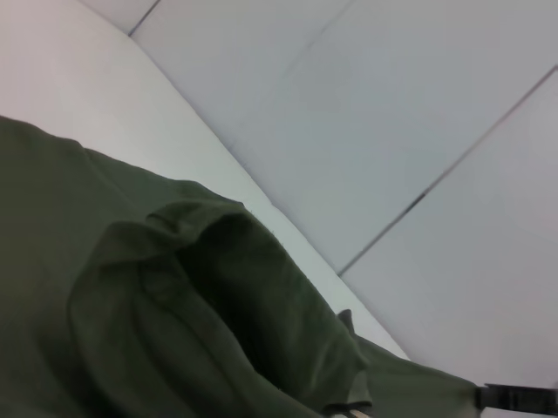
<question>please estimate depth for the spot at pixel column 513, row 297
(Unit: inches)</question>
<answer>about 33.5 inches</answer>
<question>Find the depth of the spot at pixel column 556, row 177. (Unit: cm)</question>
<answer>about 85.0 centimetres</answer>
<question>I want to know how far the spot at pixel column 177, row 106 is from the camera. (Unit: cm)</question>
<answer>about 105.2 centimetres</answer>
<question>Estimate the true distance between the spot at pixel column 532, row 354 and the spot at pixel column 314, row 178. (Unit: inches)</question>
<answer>about 18.7 inches</answer>
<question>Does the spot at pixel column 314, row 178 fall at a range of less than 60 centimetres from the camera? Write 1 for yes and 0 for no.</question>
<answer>0</answer>
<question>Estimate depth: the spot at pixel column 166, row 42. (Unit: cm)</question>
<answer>about 123.5 centimetres</answer>
